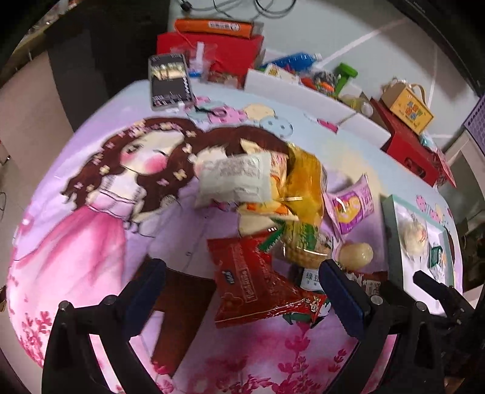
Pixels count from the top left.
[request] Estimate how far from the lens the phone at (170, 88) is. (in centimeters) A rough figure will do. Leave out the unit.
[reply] 27
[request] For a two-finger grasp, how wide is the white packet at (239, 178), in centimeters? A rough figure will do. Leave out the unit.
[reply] 7
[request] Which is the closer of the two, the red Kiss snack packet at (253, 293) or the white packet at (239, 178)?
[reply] red Kiss snack packet
